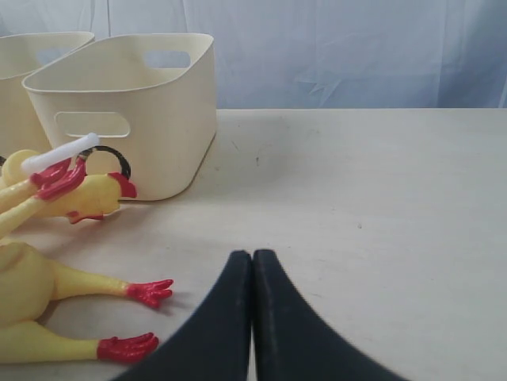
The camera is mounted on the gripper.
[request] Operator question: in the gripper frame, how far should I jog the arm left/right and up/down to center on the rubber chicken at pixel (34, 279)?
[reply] Left by 16.8 cm, down by 11.3 cm
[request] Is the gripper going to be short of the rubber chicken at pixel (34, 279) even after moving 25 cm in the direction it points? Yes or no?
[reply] No
